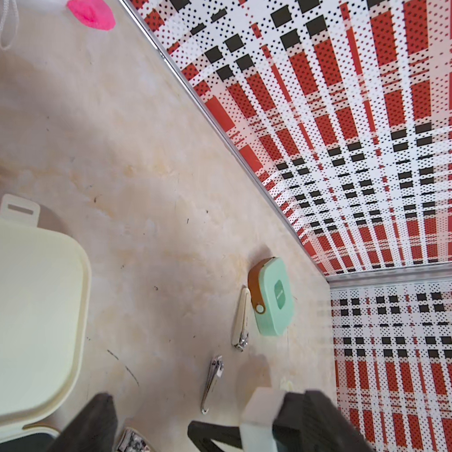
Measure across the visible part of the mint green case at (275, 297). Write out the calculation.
Real size ~ 12.5 cm
Opposite edges: (271, 336), (280, 259)
Size in pixels = sqrt((280 - 271)**2 + (336 - 259)**2) = 78 px
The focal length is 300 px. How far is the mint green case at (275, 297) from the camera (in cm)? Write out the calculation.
Depth = focal length * real size / size in pixels = 300 * 12.5 / 78 = 48.1 cm
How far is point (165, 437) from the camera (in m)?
0.277
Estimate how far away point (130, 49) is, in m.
0.328
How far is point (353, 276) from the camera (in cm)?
92.8
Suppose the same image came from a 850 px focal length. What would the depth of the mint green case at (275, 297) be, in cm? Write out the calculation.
Depth = focal length * real size / size in pixels = 850 * 12.5 / 78 = 136.2 cm
